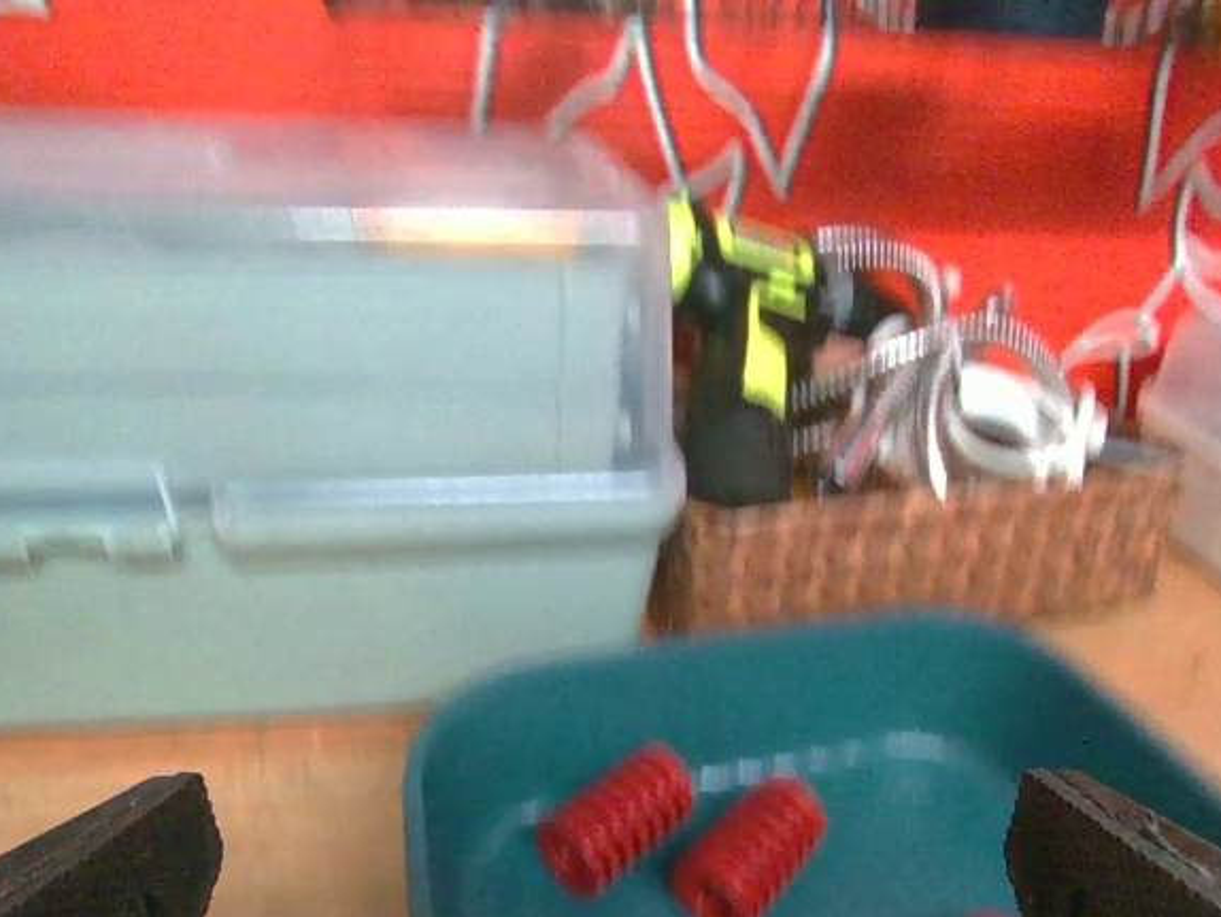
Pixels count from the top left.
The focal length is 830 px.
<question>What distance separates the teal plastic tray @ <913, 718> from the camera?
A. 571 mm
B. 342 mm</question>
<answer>B</answer>
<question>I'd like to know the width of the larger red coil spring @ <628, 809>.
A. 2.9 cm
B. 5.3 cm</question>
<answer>A</answer>
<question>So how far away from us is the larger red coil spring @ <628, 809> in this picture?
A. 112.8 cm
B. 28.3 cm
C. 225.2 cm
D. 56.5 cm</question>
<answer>B</answer>
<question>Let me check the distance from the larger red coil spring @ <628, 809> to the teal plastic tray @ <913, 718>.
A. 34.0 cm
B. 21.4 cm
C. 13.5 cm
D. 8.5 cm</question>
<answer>C</answer>
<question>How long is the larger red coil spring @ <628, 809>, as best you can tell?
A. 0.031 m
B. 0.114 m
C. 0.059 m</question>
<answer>C</answer>
